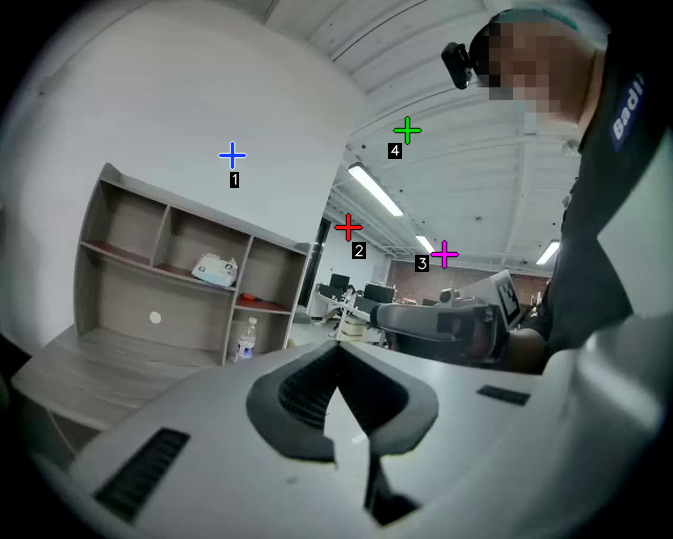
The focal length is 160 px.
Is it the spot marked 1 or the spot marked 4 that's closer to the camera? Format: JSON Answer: {"answer": "spot marked 1"}
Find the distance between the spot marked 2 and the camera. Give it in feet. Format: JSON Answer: {"answer_ft": 13.9}
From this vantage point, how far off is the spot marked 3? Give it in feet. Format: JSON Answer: {"answer_ft": 13.9}
